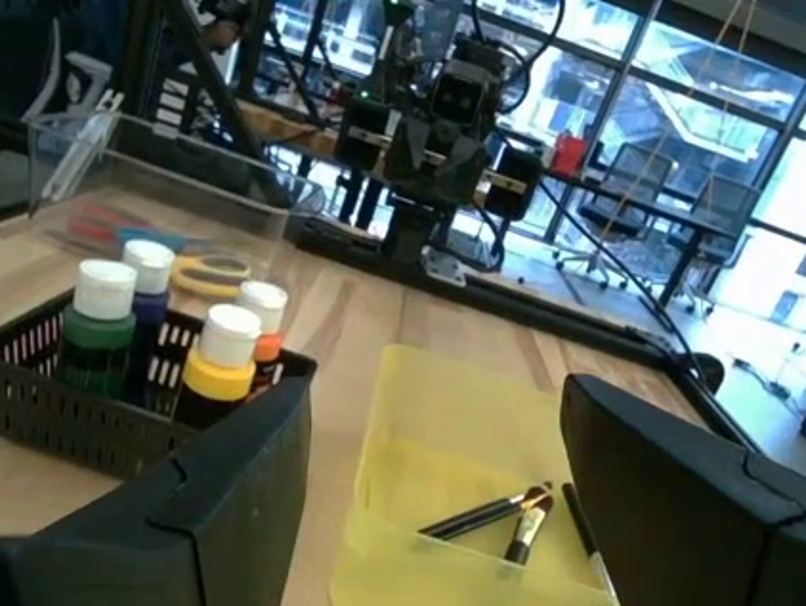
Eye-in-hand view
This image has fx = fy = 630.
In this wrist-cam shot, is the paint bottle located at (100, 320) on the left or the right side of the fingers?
left
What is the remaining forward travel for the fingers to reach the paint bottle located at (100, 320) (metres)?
around 0.182 metres
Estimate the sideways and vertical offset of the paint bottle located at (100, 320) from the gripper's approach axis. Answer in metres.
left: 0.152 metres, down: 0.057 metres
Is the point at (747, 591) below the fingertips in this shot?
yes
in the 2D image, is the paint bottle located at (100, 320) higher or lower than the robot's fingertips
higher
